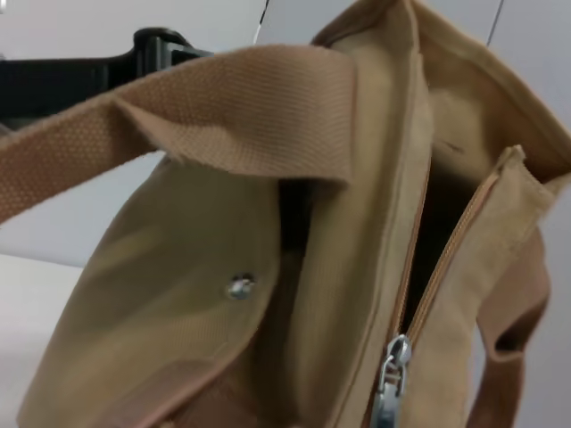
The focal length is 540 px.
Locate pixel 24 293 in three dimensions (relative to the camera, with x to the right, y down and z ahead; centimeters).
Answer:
(-33.3, 9.8, 68.0)

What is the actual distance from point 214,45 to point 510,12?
41.6 centimetres

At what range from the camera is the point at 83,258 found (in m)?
0.771

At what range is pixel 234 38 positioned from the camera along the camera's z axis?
0.830 m

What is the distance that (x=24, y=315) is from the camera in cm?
65.0

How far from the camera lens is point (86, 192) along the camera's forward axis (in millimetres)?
744

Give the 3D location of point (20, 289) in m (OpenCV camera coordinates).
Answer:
(-0.339, 0.093, 0.681)

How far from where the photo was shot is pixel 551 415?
56.7 cm

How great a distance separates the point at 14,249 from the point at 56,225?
0.192 feet

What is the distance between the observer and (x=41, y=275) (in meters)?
0.725

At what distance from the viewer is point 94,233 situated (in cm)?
77.0

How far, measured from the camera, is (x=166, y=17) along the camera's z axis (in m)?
0.752

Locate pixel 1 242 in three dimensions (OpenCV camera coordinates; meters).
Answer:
(-0.368, 0.034, 0.692)

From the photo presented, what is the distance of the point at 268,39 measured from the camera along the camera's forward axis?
830mm
